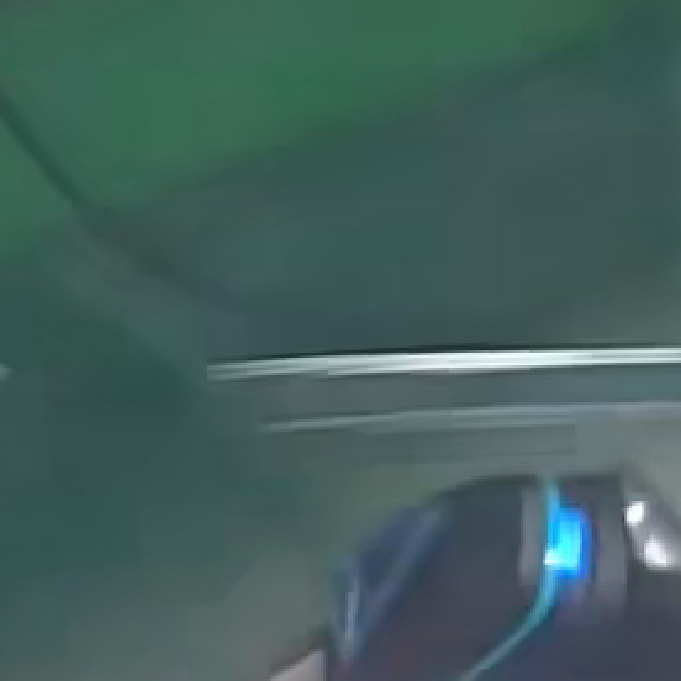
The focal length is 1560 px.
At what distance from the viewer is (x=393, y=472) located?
572mm

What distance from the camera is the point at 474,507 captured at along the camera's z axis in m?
0.383

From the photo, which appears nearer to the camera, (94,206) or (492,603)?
(492,603)

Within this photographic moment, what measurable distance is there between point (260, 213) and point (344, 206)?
0.098ft

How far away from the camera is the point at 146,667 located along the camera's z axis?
0.563 m

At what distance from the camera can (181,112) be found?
21.56 inches

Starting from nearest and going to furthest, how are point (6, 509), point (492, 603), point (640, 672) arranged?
point (492, 603) → point (640, 672) → point (6, 509)

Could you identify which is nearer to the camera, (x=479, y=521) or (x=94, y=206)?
(x=479, y=521)

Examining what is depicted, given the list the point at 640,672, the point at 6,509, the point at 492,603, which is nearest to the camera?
the point at 492,603

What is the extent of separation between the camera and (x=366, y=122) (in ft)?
1.829

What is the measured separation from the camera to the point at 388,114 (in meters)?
0.557

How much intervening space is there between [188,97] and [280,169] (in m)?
0.040

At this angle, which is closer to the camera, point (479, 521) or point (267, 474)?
point (479, 521)

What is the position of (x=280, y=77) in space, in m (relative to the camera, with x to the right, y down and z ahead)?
(-0.021, -0.092, 0.557)

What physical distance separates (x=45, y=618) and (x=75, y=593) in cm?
1.4

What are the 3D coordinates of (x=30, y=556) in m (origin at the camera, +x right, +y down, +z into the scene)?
(-0.109, 0.076, 0.546)

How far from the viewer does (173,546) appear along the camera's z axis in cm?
56.4

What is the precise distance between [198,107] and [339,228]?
0.065m

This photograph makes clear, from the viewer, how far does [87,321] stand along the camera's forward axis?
0.547 metres

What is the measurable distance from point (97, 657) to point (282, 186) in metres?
0.182

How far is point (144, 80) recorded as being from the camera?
0.544m

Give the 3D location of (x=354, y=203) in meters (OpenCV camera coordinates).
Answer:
(0.005, -0.048, 0.560)

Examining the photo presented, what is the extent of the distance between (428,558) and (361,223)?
196 millimetres
